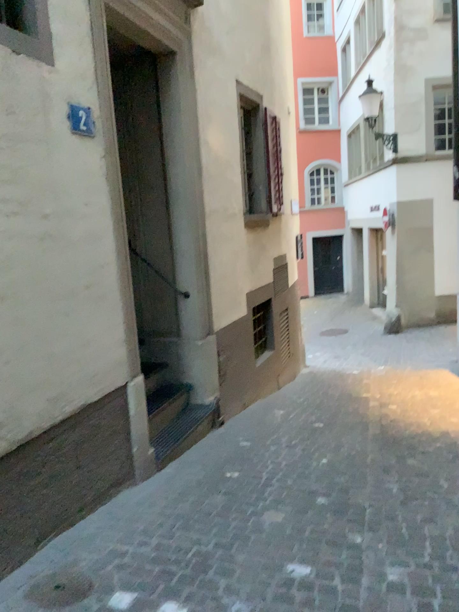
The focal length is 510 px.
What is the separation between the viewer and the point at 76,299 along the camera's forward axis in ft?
9.14

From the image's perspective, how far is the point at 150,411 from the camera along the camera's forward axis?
410 cm

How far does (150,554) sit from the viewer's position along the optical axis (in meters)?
2.45

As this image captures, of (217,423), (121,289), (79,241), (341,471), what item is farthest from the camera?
(217,423)

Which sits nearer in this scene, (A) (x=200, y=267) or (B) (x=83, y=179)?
(B) (x=83, y=179)

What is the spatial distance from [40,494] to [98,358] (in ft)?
2.61

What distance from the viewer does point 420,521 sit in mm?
2863

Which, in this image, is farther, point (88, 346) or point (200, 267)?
point (200, 267)

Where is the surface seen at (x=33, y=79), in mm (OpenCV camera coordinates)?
(-955, -1079, 2479)

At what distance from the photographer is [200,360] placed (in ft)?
14.6

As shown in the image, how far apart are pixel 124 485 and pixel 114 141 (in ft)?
7.17

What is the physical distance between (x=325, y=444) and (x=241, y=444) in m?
0.71

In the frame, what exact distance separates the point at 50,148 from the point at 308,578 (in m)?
2.42

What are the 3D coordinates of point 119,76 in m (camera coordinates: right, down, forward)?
(-0.92, -1.89, 4.28)

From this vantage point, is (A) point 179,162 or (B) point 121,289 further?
(A) point 179,162

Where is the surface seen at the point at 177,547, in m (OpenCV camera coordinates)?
(-0.26, 1.24, 2.53)

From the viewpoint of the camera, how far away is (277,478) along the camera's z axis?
11.4 feet

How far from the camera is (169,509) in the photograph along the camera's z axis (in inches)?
116

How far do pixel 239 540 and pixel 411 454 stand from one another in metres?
2.00

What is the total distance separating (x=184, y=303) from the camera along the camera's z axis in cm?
445

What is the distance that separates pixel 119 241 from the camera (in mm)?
3223

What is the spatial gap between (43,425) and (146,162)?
2548 mm

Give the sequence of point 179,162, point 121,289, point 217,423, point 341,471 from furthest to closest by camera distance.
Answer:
point 217,423 → point 179,162 → point 341,471 → point 121,289
